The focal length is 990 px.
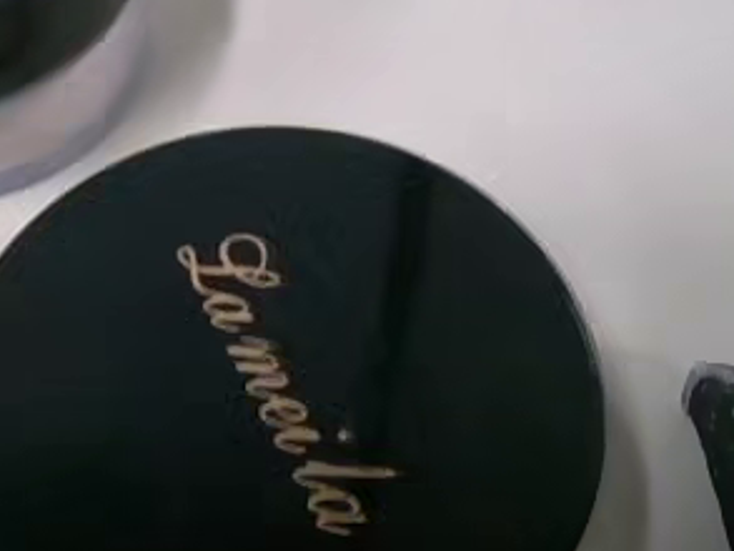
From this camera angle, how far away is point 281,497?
7.3cm

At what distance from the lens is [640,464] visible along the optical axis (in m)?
0.101

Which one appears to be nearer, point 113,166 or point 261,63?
point 113,166

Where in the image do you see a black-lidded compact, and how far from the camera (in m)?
[271, 419], 0.076 m

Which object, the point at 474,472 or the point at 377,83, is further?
the point at 377,83

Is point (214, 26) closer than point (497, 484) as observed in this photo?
No

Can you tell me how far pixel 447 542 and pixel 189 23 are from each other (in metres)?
0.083

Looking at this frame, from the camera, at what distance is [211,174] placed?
86 mm

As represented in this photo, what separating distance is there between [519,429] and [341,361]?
0.015 meters

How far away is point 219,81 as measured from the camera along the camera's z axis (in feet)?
0.409

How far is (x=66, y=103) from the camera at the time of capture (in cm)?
10.9

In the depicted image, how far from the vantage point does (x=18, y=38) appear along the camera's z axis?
0.323 feet

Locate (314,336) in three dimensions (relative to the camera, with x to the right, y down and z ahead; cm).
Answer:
(-0.4, 0.5, 7.9)

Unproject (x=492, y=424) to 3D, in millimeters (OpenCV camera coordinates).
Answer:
(9, 11, 77)

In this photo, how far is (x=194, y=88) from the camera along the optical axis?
123mm

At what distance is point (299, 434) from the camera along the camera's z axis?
0.075 meters
